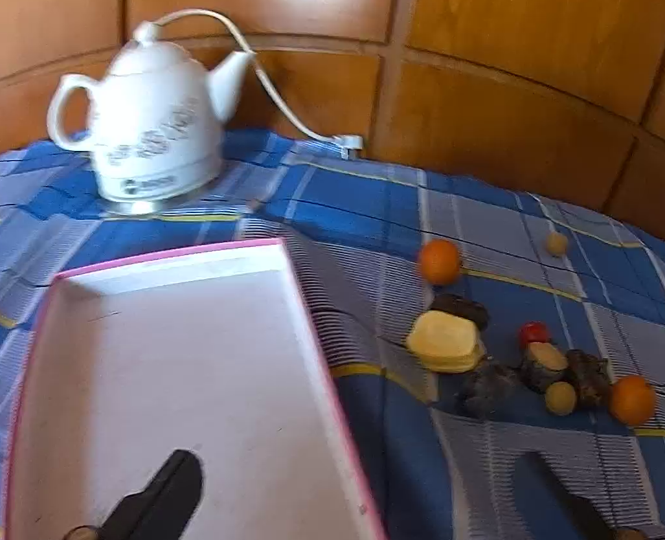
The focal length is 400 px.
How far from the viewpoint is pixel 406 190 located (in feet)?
1.52

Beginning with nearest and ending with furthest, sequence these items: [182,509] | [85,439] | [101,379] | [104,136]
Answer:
[182,509]
[85,439]
[101,379]
[104,136]

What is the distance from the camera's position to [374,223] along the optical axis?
38.6cm

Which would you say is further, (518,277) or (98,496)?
(518,277)

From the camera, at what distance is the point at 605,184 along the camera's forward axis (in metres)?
0.52

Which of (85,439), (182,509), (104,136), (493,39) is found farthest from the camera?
(493,39)

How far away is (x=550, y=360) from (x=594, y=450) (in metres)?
0.07

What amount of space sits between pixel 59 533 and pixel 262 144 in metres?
0.51

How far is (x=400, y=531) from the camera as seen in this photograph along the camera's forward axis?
0.16 metres

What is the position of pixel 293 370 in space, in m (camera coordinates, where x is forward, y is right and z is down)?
(0.235, -0.024, 0.060)

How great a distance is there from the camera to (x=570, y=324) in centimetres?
31.1

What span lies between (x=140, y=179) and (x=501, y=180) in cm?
47.7

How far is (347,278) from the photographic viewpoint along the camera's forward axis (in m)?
0.32

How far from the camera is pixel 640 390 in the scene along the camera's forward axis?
21.9 cm

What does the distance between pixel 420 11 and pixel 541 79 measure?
183 mm

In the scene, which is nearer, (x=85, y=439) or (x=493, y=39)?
(x=85, y=439)

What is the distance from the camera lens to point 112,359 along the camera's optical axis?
0.23 m

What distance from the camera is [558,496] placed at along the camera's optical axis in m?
0.07

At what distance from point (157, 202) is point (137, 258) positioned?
129 mm

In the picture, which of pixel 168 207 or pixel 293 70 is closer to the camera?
pixel 168 207

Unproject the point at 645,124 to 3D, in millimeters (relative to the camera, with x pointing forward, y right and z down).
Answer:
(440, 463, -250)

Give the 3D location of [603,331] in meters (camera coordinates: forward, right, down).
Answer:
(0.310, 0.255, 0.048)

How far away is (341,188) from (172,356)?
271 mm
